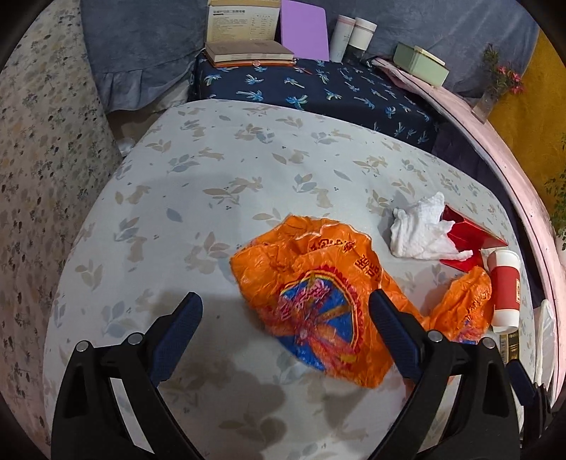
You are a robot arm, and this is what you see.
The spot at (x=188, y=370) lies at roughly 104 millimetres from the camera.
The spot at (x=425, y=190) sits 231 millimetres from the camera.
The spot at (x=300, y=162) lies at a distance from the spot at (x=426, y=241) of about 145 millimetres.
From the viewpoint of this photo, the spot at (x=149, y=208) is 159 millimetres away.
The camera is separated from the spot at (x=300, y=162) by 213 millimetres.
